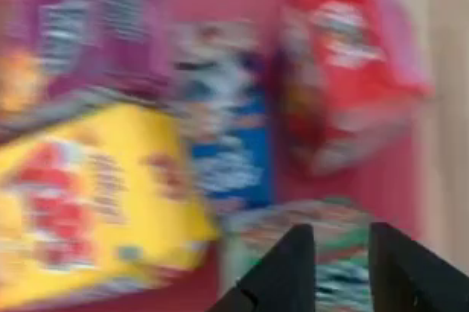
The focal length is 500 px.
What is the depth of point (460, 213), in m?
0.322
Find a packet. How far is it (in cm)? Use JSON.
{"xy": [70, 222], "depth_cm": 21.5}
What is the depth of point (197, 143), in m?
0.268
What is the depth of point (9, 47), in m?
0.240
